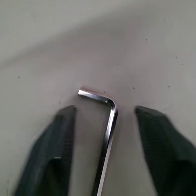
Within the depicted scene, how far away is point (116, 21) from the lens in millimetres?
115

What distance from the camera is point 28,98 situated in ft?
0.332

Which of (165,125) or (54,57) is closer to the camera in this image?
(165,125)

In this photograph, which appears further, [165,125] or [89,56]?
[89,56]

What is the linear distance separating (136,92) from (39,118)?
64mm

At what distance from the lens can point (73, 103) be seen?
4.03 inches

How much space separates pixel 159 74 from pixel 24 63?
91 millimetres

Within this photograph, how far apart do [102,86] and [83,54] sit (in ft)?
0.083

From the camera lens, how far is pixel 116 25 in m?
0.114

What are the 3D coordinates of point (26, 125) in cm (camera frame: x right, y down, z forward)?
(-4.4, 1.7, 9.7)

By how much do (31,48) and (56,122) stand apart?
5.9cm

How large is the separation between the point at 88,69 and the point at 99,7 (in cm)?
4.8

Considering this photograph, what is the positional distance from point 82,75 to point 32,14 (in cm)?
5.9

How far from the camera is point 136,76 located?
0.109 m

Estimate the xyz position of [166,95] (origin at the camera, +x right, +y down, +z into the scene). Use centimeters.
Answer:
(4.5, -0.1, 10.9)

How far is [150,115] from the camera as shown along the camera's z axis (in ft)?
0.278

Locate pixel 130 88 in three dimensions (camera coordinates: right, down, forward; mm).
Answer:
(21, -6, 107)

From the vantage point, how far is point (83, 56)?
0.108 m

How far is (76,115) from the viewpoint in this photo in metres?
0.100

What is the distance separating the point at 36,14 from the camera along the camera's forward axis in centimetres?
11.1

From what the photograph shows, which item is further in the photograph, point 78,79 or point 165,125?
point 78,79
